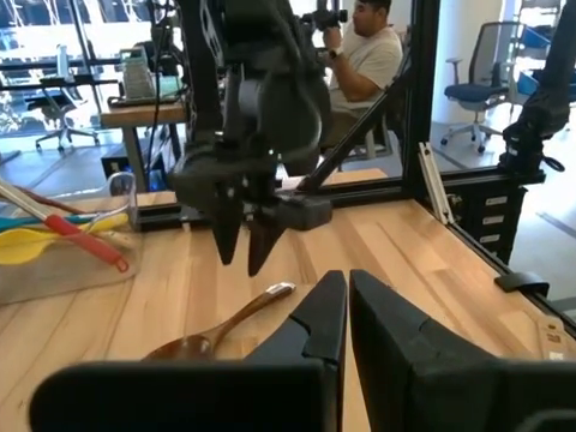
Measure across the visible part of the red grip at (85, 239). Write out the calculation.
True span: about 12.1 cm
Edges: (47, 217), (127, 265)
Span in the image = sqrt((127 - 47)^2 + (265 - 217)^2) = 93 px
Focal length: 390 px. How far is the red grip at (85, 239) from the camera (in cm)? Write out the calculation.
Distance from the camera = focal length * true span / span in the image = 390 * 12.1 / 93 = 50.7 cm
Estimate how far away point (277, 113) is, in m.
0.29
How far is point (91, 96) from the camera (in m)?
3.78
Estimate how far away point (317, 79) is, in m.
0.30
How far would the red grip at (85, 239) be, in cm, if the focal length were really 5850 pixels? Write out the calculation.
Distance from the camera = focal length * true span / span in the image = 5850 * 12.1 / 93 = 761.1 cm
